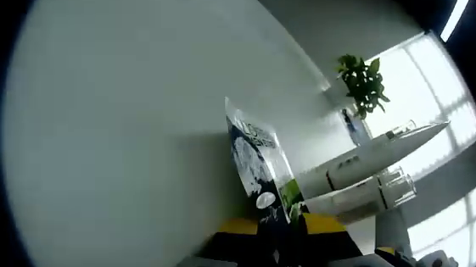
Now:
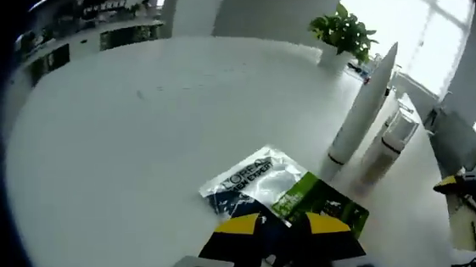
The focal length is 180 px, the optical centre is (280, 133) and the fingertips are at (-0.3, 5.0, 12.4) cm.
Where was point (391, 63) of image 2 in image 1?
[427, 139]
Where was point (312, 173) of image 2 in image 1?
[297, 182]
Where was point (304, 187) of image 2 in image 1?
[293, 190]
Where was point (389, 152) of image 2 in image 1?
[380, 203]
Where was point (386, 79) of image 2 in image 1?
[415, 147]
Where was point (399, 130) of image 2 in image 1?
[398, 189]
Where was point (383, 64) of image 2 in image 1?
[421, 135]
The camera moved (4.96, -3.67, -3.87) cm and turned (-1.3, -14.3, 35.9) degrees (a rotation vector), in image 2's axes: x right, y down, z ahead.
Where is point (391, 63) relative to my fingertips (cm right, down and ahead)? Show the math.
Same point in image 1: (427, 139)
Lens distortion: too large to triangulate
Depth: about 13.0 cm
Right of the camera: about 10.0 cm
Down from the camera: about -6.3 cm
Offset = (right, down, depth) - fingertips = (10.0, -6.3, 13.0) - (-0.3, 5.0, 12.4) = (10.3, -11.3, 0.6) cm
If I closed now, would that point be between the fingertips? no
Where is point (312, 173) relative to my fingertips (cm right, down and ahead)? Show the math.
Same point in image 1: (297, 182)
Lens distortion: small
Corrected for the turn = (297, 182) rotated by (1.3, 14.3, -35.9) degrees = (368, 146)
Shift in x = 368 - 312 = 56 px
Pixels from centre = 368 - 280 = 88 px
Depth = (focal length * move right - pixels from centre * move ahead) / shift = (180 * 4.96 - 88 * (-3.87)) / 56 = (892.8 - (-340.56)) / 56 = 1233.36 / 56 = 22.0 cm
Right of the camera: about 4.1 cm
Down from the camera: about 5.0 cm
Offset = (right, down, depth) - fingertips = (4.1, 5.0, 22.0) - (-0.3, 5.0, 12.4) = (4.4, 0.0, 9.6) cm
If I closed now, would that point be between the fingertips? no
